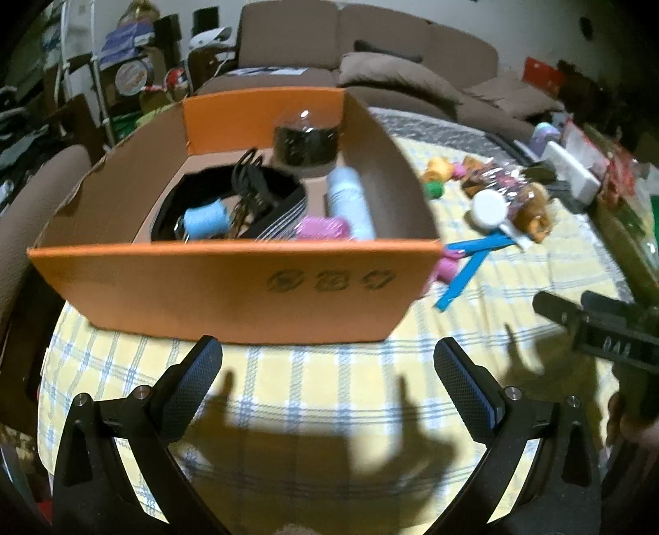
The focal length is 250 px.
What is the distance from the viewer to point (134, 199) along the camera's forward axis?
199mm

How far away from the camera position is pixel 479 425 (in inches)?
2.39

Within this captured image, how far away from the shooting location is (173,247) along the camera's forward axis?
82mm

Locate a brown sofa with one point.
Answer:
(391, 29)

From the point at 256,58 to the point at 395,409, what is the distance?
1.682m

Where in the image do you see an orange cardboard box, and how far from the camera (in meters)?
(231, 284), 0.100 meters

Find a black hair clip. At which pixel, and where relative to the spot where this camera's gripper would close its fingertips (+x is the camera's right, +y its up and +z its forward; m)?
[251, 181], offset (-0.064, 0.106, 0.072)

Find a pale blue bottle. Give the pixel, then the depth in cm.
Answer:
[350, 198], 20.5 cm

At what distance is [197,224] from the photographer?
0.511ft

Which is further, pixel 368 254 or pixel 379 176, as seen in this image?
pixel 379 176

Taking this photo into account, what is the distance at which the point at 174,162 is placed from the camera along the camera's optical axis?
10.81 inches

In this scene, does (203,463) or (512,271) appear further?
(512,271)

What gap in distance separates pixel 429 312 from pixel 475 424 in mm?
117

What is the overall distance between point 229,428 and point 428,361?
13.3 centimetres

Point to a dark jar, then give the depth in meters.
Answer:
(307, 142), 0.252 meters

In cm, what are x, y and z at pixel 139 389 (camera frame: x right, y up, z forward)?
(-6.4, -4.2, 6.1)

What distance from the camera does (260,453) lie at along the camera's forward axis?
0.109 metres

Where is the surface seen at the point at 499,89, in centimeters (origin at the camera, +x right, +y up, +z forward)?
(109.2, 111.5, 103.4)

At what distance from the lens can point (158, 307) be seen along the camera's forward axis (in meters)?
0.112

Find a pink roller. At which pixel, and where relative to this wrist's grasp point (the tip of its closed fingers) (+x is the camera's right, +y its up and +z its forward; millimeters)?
(323,227), offset (-2, 56, 14)

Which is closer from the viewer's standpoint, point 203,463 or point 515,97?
point 203,463

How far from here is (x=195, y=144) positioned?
1.003ft

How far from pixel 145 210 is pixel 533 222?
0.475 metres
